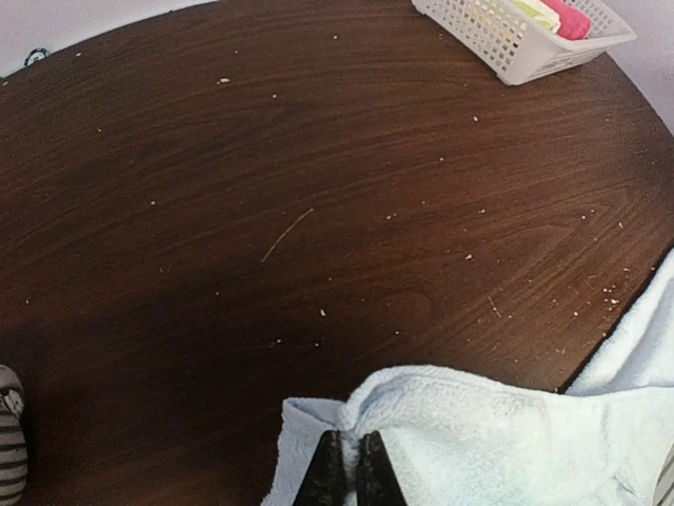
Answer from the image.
(1) In this picture, how far from the camera is the surface at (162,82)? No need to be exact.
Solution: The surface at (162,82) sits about 11 inches away.
(2) Tell me the distance from the camera to the surface at (600,45). No need to be exact.
Solution: Looks like 11 inches.
(3) The surface at (262,30) is how far from the surface at (162,82)? No need to be exact.
Solution: About 5 inches, straight-line.
(4) In this picture, how far from the camera is the surface at (265,229)? No need to be exact.
Solution: Roughly 10 inches from the viewpoint.
(5) What's the distance from my viewpoint to the surface at (106,14)? No need to be exact.
Solution: The surface at (106,14) sits about 12 inches away.
